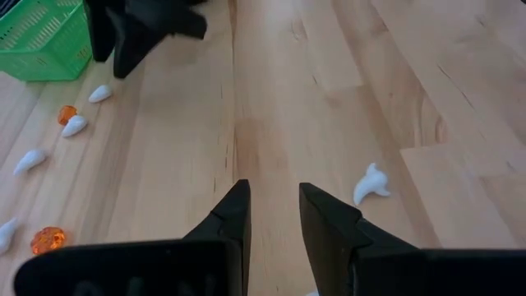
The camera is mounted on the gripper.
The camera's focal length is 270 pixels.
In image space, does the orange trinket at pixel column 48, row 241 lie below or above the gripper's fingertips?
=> In the picture, the orange trinket at pixel column 48, row 241 is below the gripper's fingertips.
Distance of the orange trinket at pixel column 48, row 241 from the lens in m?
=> 0.216 m, roughly.
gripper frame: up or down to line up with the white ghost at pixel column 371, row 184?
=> For pointing at the white ghost at pixel column 371, row 184, the required vertical shift in the gripper's own frame is down.
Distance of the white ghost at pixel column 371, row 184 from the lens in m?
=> 0.201 m, roughly.
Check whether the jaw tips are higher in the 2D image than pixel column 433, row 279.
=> Yes.
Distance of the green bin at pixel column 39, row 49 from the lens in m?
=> 0.296 m, roughly.
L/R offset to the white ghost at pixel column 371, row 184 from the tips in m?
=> 0.071 m to the right, more or less.
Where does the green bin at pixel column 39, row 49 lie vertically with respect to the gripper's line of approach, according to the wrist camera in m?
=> Target offset 0.061 m up.
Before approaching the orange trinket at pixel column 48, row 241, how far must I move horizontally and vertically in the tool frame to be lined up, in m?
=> Go 0.188 m to the left and 0.089 m down.
